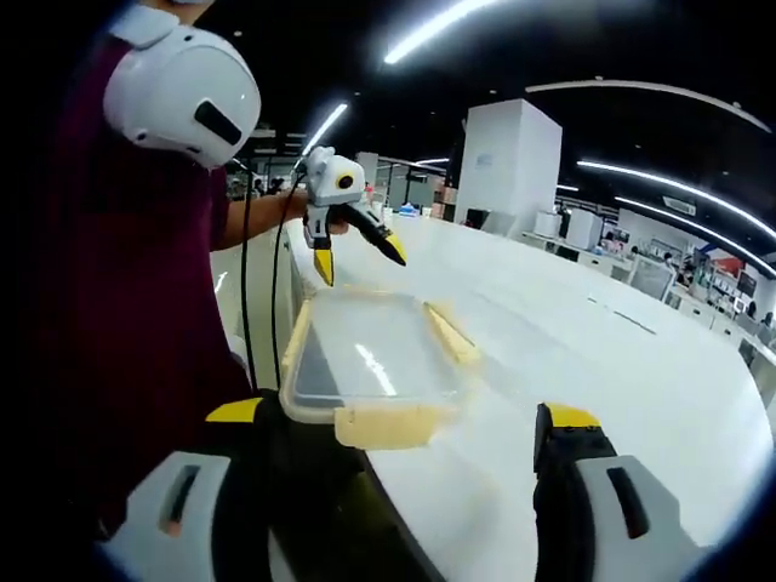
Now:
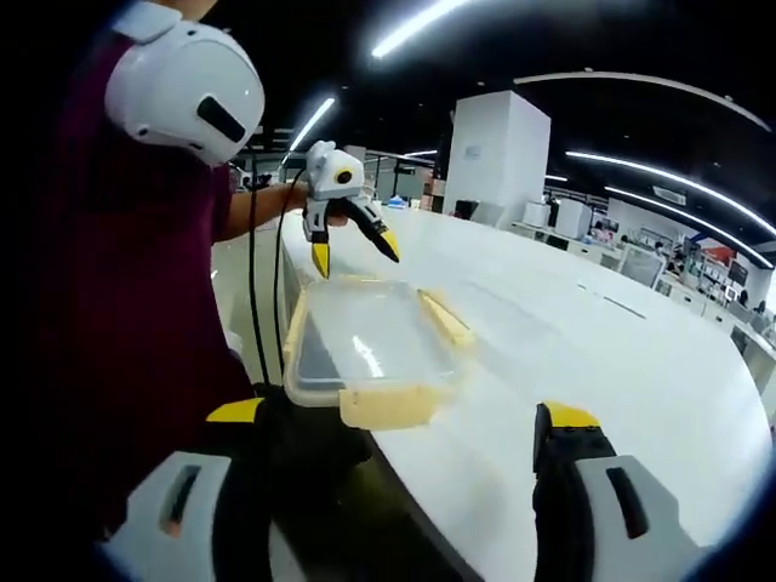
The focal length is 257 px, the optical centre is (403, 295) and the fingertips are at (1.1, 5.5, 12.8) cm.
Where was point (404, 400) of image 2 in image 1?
[402, 420]
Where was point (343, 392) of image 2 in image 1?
[340, 410]
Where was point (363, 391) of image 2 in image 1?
[360, 409]
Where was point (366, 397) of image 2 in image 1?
[363, 416]
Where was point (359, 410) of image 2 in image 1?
[355, 429]
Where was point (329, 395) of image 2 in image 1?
[326, 412]
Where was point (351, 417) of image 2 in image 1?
[346, 436]
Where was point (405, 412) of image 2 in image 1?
[403, 432]
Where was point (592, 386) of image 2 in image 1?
[598, 403]
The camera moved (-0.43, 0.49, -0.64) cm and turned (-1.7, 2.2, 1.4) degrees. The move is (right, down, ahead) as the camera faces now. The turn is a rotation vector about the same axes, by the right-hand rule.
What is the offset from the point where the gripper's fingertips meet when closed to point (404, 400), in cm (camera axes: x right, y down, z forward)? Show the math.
Match in image 1: (402, 420)
Lens distortion: too large to triangulate
Estimated depth ≈ 15.2 cm
Right of the camera ≈ 0.1 cm
Down from the camera ≈ 6.7 cm
From the fingertips = (right, down, depth) − fingertips = (0.1, 6.7, 15.2) − (1.1, 5.5, 12.8) = (-1.0, 1.2, 2.4) cm
Would closing now pinch that exact spot? no
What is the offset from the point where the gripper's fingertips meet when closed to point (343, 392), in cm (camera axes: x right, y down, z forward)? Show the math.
Match in image 1: (340, 410)
Lens distortion: too large to triangulate
Estimated depth ≈ 14.5 cm
Right of the camera ≈ -3.6 cm
Down from the camera ≈ 5.9 cm
From the fingertips = (right, down, depth) − fingertips = (-3.6, 5.9, 14.5) − (1.1, 5.5, 12.8) = (-4.7, 0.4, 1.7) cm
Would closing now pinch that exact spot? no
